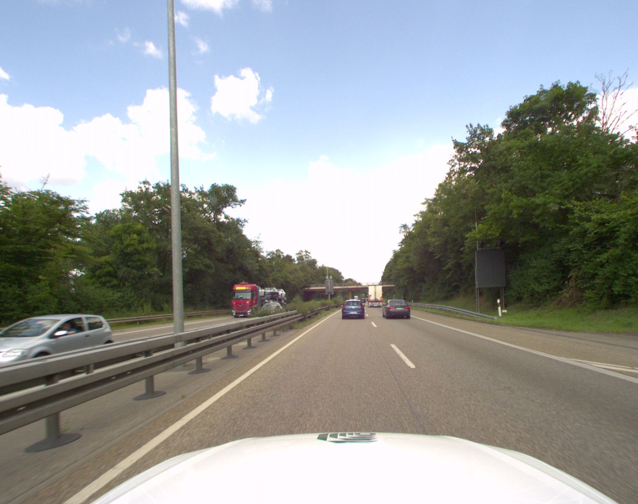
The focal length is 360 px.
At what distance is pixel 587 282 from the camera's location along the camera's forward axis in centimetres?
1703

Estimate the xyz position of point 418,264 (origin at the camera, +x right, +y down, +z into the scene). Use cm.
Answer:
(1573, 206, 5526)

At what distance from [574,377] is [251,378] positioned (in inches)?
248

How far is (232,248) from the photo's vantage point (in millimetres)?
50971

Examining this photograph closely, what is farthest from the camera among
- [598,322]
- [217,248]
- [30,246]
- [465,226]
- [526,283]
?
[217,248]

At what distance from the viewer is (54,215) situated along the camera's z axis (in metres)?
23.5

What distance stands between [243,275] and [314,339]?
48.8 m

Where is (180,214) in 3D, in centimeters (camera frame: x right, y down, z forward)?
(-359, -90, 979)

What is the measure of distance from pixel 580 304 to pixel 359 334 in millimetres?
11714

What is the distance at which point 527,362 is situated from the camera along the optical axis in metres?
7.85

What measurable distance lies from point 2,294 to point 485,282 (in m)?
31.4

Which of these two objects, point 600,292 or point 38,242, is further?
point 38,242

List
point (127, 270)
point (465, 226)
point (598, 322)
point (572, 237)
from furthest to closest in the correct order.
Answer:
point (127, 270)
point (465, 226)
point (572, 237)
point (598, 322)

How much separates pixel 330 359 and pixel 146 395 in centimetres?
433

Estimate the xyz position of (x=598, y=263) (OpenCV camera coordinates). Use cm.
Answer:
(1343, 54, 1643)

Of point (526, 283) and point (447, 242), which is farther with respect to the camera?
point (447, 242)

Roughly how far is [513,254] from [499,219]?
7.34 metres

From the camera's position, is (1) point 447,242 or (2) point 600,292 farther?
(1) point 447,242

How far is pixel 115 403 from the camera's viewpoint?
603cm

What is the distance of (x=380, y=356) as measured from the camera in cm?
927

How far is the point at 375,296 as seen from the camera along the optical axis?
202 ft

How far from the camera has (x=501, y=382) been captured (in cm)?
605

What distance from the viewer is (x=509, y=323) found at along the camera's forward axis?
17686 mm
